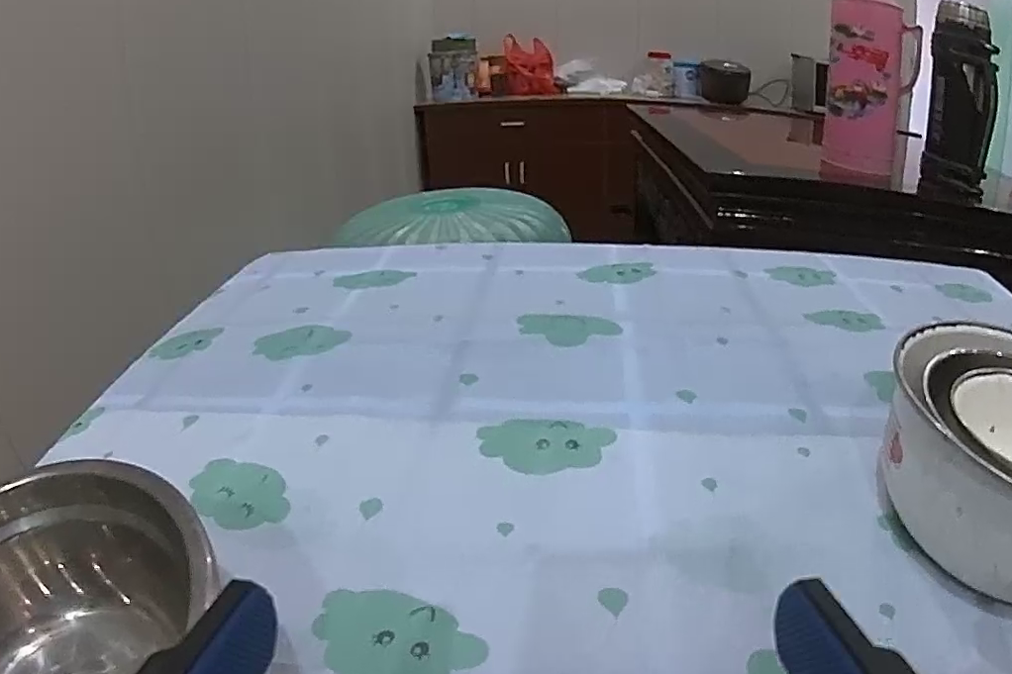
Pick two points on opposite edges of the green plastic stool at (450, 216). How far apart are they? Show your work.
Physical size ≈ 45.3 cm
Edge pixels: (351, 219), (560, 214)
Apparent size = √((560 − 351)² + (219 − 214)²) = 209 px
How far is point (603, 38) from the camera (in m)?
2.42
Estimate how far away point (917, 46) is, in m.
0.69
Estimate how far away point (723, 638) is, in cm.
20.1
